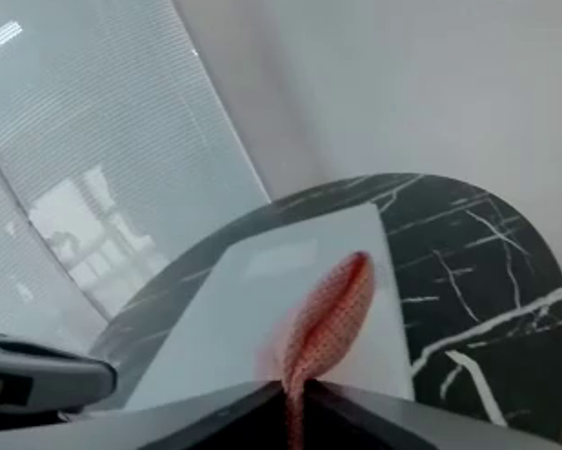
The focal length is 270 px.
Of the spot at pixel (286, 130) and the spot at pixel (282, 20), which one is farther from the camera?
My answer is the spot at pixel (286, 130).
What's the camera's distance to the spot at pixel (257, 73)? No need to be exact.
1.28 m, roughly.
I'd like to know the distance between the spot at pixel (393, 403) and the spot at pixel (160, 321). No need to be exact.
approx 0.48 m
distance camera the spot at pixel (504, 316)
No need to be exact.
0.18 m.
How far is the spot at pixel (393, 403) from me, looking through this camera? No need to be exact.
0.08 m.
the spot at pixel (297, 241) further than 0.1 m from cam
yes
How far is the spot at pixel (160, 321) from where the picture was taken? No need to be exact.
It's roughly 0.46 m from the lens.
